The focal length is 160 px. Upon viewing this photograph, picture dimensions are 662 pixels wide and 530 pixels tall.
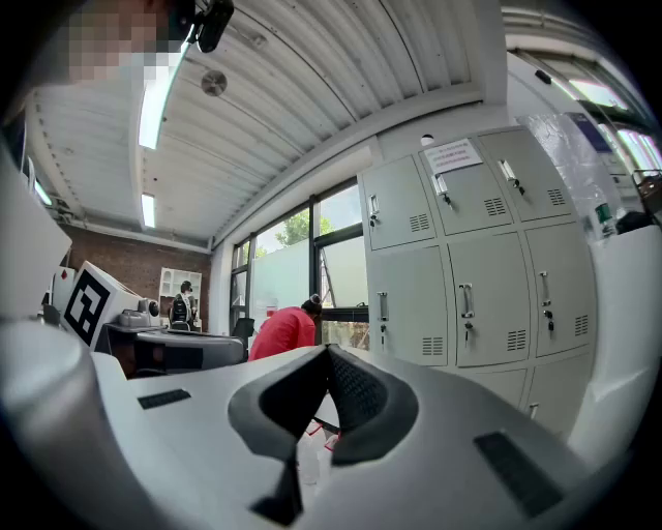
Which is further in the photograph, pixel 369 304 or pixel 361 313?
pixel 361 313

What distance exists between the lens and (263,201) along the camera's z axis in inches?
83.16

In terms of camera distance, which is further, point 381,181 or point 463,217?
point 381,181

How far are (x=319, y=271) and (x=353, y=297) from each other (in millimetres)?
478

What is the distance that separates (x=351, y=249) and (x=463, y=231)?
4.079 ft

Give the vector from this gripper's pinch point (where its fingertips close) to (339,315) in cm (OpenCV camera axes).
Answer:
(8.9, 42.3, 136.4)

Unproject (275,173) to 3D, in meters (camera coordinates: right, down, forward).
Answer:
(-0.755, -1.259, 1.871)

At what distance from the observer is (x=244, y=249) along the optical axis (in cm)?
303.3

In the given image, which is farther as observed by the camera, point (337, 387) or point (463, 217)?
point (463, 217)

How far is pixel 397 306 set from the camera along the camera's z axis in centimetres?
53.8

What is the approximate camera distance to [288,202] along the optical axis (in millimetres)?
2070

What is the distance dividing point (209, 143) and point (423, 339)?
2464mm

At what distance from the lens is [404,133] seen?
3.595 feet

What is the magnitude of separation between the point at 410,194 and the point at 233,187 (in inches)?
96.82

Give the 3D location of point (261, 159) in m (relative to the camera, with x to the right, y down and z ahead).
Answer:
(-0.871, -1.320, 1.624)

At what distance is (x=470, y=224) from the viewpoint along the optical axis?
42.8 cm

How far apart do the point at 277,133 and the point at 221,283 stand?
297.8 cm

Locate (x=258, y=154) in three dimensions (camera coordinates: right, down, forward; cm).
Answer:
(-87.8, -133.6, 153.7)

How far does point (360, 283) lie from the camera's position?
5.206 ft

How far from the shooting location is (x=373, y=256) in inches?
24.87

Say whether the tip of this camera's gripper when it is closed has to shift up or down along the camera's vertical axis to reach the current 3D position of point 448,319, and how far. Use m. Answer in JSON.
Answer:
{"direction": "down", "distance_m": 0.122}

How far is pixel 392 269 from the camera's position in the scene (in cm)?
57.4

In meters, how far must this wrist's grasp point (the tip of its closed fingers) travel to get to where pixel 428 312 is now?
0.510

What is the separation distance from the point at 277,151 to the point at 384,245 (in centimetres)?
178.7

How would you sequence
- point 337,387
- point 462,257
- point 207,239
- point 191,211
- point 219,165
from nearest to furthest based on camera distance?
point 337,387, point 462,257, point 219,165, point 191,211, point 207,239

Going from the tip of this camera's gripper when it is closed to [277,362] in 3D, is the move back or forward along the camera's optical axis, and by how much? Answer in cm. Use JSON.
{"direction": "back", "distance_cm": 3.1}

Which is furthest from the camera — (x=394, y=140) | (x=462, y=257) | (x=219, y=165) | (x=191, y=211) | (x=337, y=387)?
(x=191, y=211)
